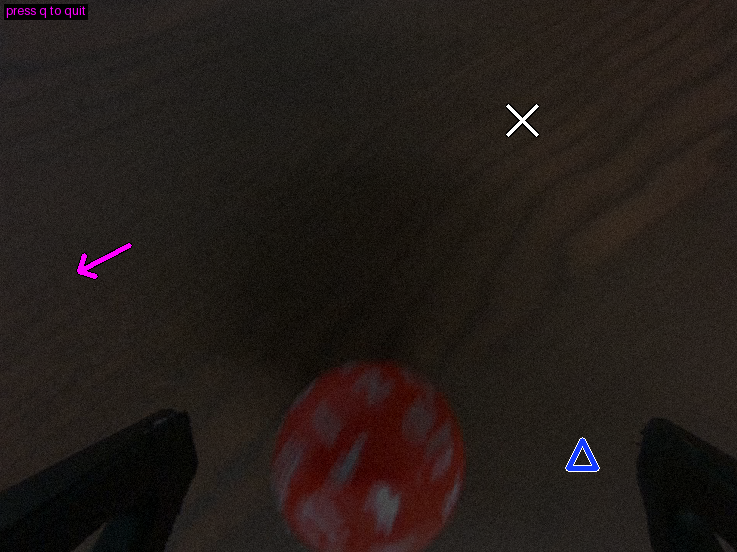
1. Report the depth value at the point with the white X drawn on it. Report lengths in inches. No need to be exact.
10 inches
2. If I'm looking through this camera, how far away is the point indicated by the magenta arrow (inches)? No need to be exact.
9 inches
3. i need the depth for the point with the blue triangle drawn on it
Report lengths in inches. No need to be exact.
8 inches
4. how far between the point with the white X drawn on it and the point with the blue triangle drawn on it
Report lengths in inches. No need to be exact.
6 inches
